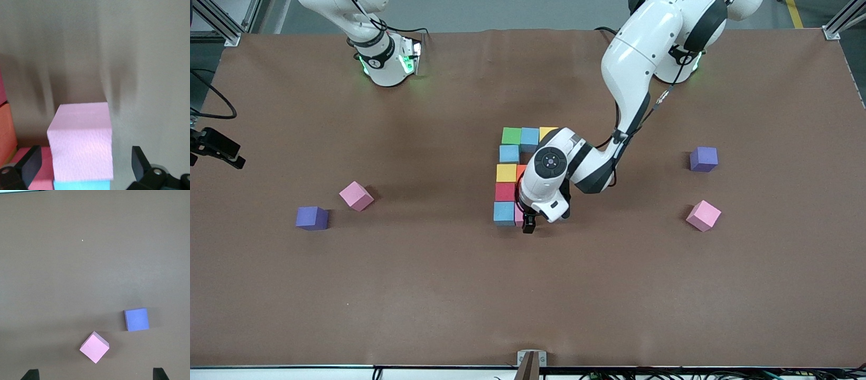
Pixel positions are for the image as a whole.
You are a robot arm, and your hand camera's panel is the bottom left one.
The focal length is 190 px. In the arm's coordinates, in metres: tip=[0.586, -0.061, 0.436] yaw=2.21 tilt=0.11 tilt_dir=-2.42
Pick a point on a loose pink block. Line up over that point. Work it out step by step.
Loose pink block: at (95, 347)
Spot straight below the gripper: (105, 319)
Offset right in the image ~ -0.030 m
Offset up in the image ~ -0.074 m
Image right, in the arm's axes = (cos(yaw), sin(yaw)) = (cos(2.21), sin(2.21)) = (-0.597, 0.803)
Image up, in the arm's axes = (-sin(yaw), cos(yaw)) = (-0.803, -0.597)
Move = offset right * image right + offset up * image up = -0.030 * (-0.597, 0.803) + (-0.074) * (-0.803, -0.597) = (0.077, 0.020) m
Goal = tip + move = (0.586, -0.061) + (0.077, 0.020) = (0.663, -0.041) m
Distance to move = sqrt(0.077**2 + 0.020**2) = 0.080 m
Lined up to begin with (within 0.02 m)? 0.080 >= 0.02, so no
